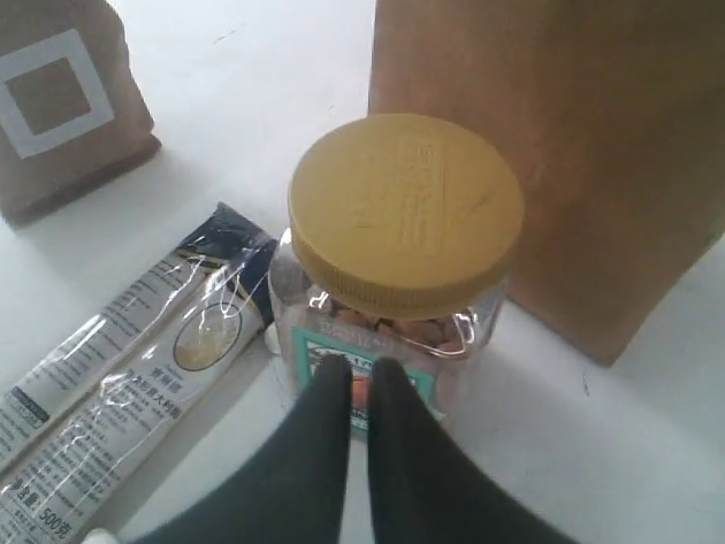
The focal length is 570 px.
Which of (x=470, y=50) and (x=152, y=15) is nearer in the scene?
(x=470, y=50)

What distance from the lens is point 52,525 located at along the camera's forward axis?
266 millimetres

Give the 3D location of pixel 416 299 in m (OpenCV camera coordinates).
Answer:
(0.018, 0.009, 0.191)

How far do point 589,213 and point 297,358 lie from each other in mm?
152

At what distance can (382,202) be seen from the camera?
0.677 feet

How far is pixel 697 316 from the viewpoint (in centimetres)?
37.4

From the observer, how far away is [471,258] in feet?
0.638

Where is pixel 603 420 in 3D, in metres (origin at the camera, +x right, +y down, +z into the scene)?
(0.137, 0.084, 0.330)

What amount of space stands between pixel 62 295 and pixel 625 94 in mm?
338

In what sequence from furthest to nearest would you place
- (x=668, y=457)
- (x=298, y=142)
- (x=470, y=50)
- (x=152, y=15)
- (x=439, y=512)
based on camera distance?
(x=152, y=15)
(x=298, y=142)
(x=668, y=457)
(x=470, y=50)
(x=439, y=512)

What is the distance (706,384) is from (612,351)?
2.83 inches

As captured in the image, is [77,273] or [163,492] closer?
[163,492]

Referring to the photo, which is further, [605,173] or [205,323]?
[205,323]

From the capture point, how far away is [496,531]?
2.52 inches

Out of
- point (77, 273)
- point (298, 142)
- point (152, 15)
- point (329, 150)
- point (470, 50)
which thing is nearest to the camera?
point (329, 150)

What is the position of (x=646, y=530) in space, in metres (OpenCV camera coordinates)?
(0.144, 0.131, 0.296)

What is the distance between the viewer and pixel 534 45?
24.0 centimetres

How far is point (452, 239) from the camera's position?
0.651ft

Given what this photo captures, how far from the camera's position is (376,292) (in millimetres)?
191

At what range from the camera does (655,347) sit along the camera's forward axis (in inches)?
14.12

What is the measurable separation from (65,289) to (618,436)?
347mm

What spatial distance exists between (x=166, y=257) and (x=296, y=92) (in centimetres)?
21.9

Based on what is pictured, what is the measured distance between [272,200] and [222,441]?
180mm
